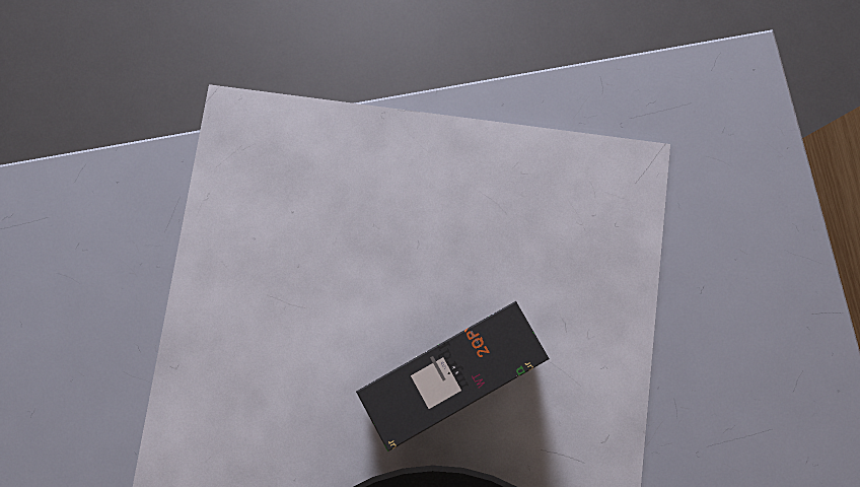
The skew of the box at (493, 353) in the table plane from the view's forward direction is 61°.
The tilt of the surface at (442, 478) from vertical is 28°.
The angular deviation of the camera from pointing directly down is 8°.
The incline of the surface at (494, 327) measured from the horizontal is 0°.
